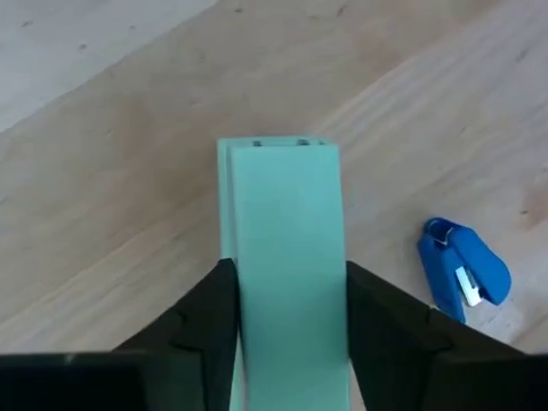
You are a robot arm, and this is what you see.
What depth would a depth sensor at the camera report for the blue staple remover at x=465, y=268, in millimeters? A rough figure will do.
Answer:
140 mm
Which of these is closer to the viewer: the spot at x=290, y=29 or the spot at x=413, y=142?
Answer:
the spot at x=290, y=29
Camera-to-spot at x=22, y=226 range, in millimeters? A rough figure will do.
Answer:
107 mm
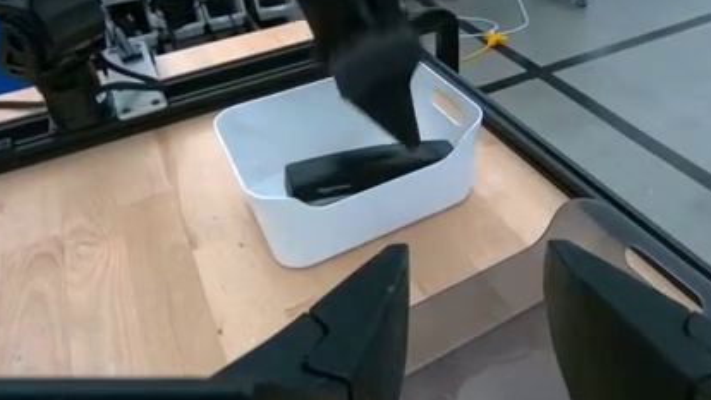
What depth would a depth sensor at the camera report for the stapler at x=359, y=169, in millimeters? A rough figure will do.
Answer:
439 mm
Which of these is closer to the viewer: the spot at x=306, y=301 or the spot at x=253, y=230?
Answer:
the spot at x=306, y=301
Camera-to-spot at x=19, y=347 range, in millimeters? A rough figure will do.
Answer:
420 mm
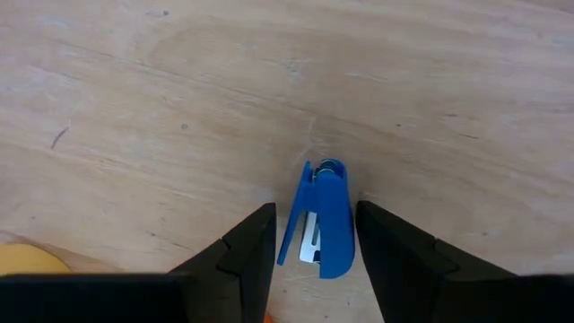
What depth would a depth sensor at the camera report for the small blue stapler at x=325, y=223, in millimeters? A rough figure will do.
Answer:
95 mm
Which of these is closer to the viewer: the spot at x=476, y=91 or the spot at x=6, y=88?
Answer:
the spot at x=476, y=91
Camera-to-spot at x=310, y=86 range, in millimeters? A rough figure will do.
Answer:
92 mm
